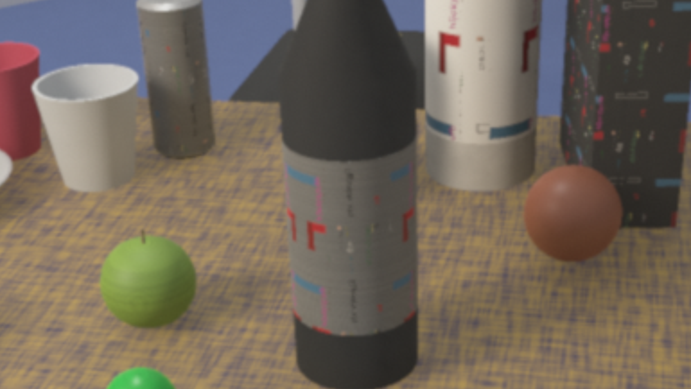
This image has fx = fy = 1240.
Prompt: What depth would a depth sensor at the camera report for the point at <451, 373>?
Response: Around 29.3 in.

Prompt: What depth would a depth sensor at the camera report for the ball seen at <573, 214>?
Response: Around 32.4 in.

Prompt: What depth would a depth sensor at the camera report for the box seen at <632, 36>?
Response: Around 33.1 in.

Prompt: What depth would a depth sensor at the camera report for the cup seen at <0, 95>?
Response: Around 40.2 in.

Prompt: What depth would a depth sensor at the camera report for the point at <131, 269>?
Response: Around 30.4 in.

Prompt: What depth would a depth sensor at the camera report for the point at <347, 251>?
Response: Around 27.1 in.

